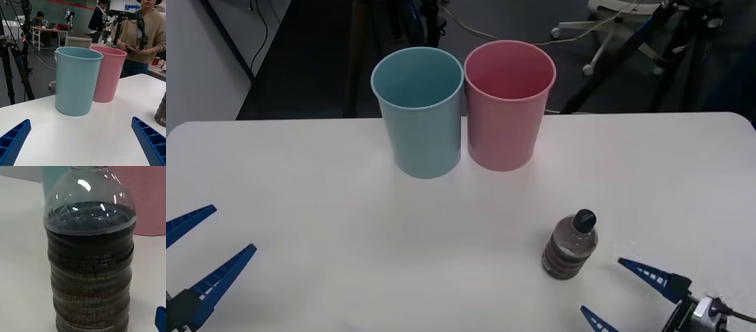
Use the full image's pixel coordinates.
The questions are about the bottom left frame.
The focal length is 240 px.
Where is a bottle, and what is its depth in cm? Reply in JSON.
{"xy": [89, 247], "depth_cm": 15.8}
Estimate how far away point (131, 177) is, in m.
0.373
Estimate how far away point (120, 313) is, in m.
0.196
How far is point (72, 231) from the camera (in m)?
0.156
